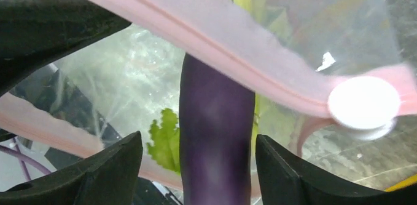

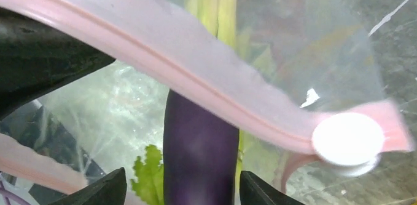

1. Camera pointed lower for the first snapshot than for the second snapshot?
yes
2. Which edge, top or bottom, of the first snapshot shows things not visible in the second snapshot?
bottom
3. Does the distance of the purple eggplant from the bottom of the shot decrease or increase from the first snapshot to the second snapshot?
decrease
